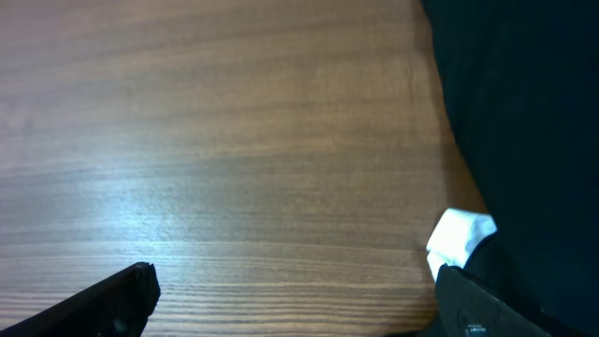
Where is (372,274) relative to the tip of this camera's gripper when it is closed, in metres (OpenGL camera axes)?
(0.062, -0.053, -0.153)

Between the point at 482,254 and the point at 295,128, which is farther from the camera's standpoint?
the point at 295,128

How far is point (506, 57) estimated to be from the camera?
0.263m

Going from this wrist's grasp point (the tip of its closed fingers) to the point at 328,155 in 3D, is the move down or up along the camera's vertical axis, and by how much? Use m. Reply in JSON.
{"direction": "up", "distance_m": 0.046}

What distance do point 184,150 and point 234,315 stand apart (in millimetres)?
168

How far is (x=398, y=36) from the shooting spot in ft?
1.066

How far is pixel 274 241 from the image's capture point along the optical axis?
26.9 centimetres

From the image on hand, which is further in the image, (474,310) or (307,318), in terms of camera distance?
(307,318)

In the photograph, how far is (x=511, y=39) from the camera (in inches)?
10.52

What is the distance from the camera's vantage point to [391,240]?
0.254 m

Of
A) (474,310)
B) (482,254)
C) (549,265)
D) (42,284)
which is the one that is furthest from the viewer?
(42,284)

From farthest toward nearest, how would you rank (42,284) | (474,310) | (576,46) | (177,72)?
1. (177,72)
2. (42,284)
3. (576,46)
4. (474,310)

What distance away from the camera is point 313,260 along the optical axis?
0.258 metres

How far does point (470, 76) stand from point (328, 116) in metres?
0.132

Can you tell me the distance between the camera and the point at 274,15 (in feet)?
1.190

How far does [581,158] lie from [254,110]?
278mm

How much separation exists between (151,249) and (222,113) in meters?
0.152

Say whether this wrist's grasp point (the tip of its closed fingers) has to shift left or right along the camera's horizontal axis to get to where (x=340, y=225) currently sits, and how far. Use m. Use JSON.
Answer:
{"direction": "right", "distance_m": 0.038}

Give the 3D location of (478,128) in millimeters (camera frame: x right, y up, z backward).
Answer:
(151, 32, -250)

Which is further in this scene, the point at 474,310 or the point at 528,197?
the point at 528,197

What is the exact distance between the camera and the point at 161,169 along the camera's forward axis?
1.025ft

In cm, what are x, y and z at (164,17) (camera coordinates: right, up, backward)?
(-17.3, 19.6, -39.3)

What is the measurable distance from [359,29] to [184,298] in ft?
1.063

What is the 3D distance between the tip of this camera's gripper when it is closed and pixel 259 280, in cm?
17.9

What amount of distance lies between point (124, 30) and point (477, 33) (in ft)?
1.368

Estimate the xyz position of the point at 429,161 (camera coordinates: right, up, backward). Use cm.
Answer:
(11.9, 0.5, -27.2)

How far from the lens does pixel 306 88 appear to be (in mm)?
320
